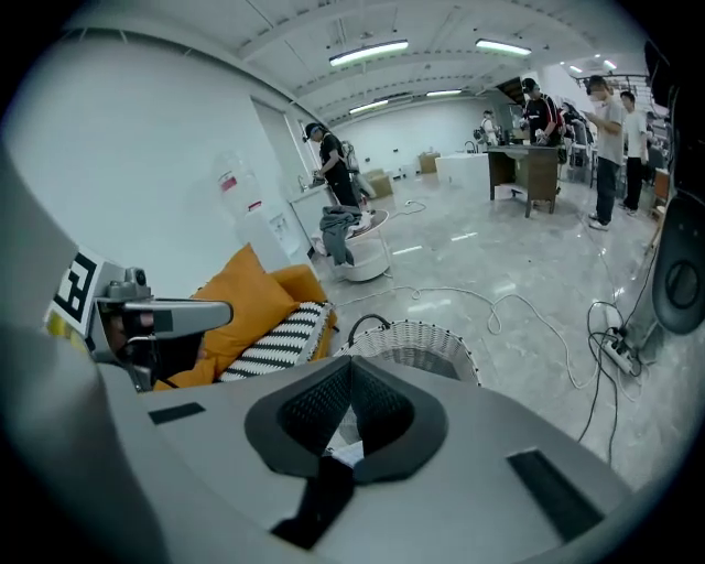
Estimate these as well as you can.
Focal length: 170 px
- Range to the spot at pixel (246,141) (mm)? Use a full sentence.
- The spot at pixel (246,141) lies at roughly 1235 millimetres from the camera.
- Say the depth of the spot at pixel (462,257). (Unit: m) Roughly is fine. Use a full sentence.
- Relative to the camera, the spot at pixel (462,257) sits at a depth of 1.16 metres.
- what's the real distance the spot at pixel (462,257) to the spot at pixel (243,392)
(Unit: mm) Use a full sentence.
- The estimated distance from the spot at pixel (243,392) to the spot at pixel (462,257) is 1439 millimetres.
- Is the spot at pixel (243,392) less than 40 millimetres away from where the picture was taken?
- No.
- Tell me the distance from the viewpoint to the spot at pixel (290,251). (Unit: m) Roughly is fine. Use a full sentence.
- The estimated depth of the spot at pixel (290,251) from the camera is 1.21 metres.
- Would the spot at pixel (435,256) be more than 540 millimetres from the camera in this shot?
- Yes.
